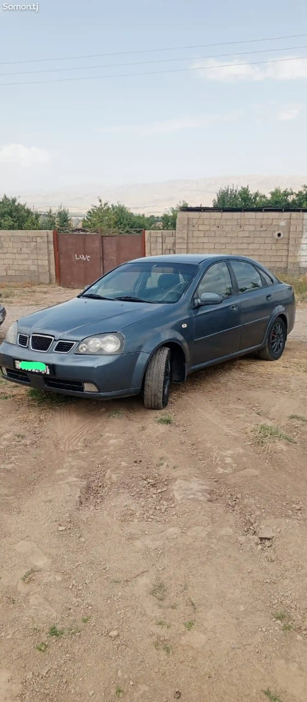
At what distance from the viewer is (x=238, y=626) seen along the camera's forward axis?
242cm

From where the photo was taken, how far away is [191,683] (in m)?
2.15

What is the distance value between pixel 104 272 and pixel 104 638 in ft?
51.9

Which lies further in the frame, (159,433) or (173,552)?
(159,433)

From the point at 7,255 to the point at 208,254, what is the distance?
1414 centimetres

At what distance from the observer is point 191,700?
208cm

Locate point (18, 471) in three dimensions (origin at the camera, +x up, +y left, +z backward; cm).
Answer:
(-85, 95, -394)

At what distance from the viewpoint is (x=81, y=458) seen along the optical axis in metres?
4.18

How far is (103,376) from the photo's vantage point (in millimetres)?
4727

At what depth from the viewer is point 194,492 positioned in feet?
11.8

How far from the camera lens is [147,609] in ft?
8.26

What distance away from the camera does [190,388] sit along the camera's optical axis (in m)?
6.04

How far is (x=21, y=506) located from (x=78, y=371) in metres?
1.52

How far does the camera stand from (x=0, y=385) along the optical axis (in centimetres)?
617

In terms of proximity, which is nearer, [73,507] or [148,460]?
[73,507]

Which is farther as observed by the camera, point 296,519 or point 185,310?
point 185,310

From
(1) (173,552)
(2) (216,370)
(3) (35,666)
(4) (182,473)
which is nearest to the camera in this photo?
(3) (35,666)

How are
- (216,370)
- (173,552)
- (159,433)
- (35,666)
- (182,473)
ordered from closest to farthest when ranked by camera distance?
(35,666)
(173,552)
(182,473)
(159,433)
(216,370)

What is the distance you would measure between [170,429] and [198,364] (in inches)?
46.2

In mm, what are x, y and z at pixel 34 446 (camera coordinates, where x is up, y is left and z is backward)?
(-752, 939, -4406)

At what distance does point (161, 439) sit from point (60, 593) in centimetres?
200

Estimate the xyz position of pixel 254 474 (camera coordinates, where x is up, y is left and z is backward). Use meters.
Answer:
(-0.86, -0.70, -3.88)

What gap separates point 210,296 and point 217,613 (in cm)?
358
